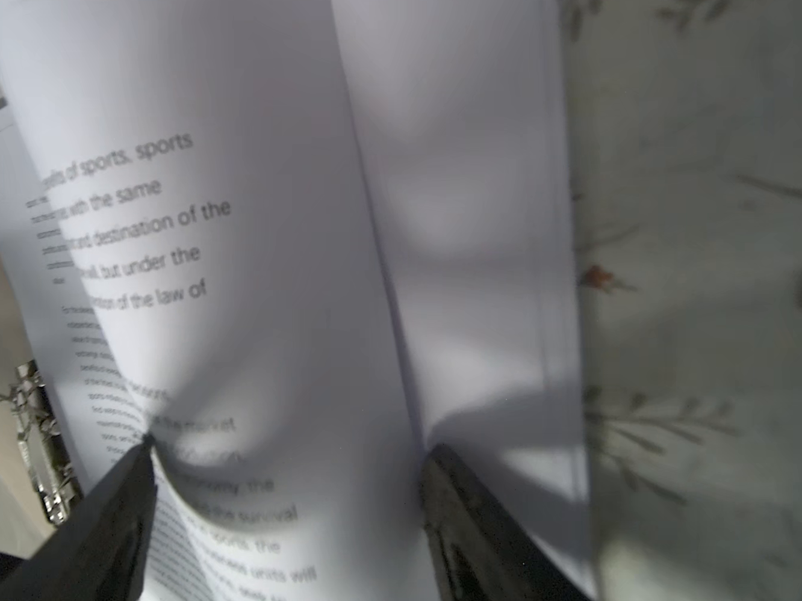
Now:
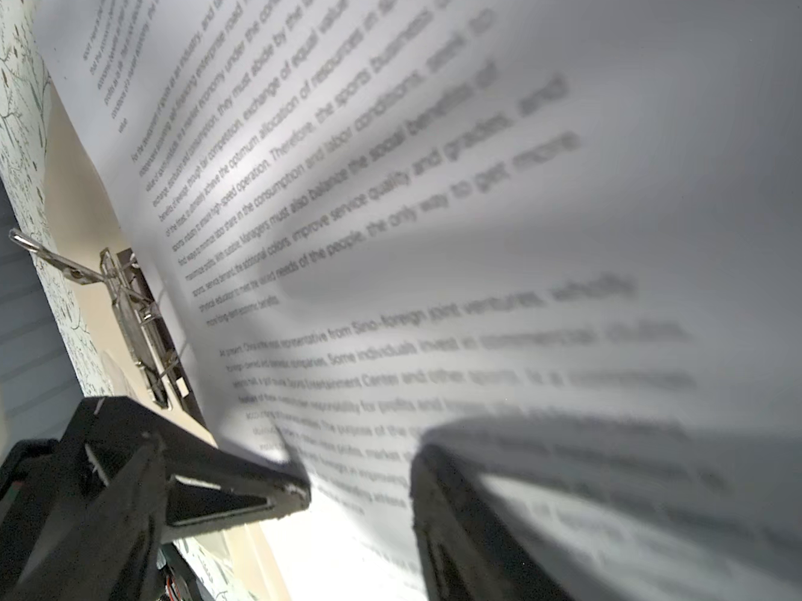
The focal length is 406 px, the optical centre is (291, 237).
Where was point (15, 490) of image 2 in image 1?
moved
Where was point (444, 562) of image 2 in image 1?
on the gripper
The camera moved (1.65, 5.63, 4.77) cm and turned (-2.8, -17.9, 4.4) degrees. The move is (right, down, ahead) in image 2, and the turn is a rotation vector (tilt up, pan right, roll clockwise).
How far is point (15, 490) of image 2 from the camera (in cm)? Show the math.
Same point in image 1: it moved, so can't triangulate
Depth ≈ 13.0 cm
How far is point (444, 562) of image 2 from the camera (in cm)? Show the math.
Same point in image 1: it moves with the camera, so can't triangulate
Depth ≈ 7.9 cm
